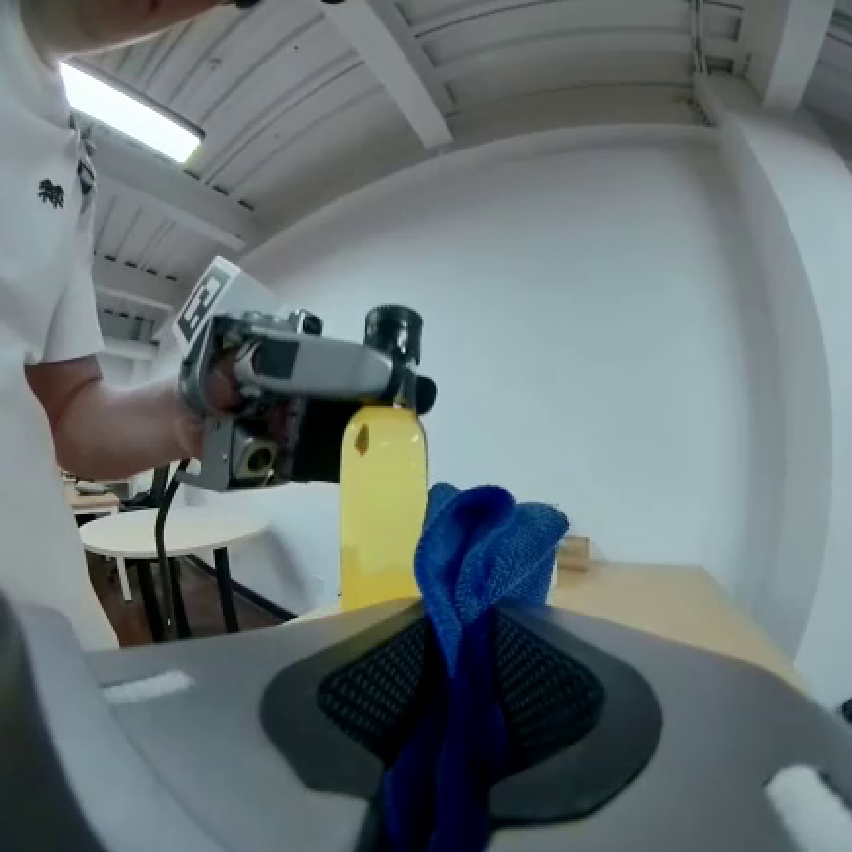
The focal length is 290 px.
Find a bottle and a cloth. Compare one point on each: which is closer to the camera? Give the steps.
Bottle: pixel (383, 499), depth ≈ 12.4 cm
Cloth: pixel (468, 602), depth ≈ 9.6 cm
Comparison: 9.6 < 12.4
Closer to the camera: cloth
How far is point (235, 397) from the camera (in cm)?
15.3
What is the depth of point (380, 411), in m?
0.13
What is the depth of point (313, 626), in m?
0.07
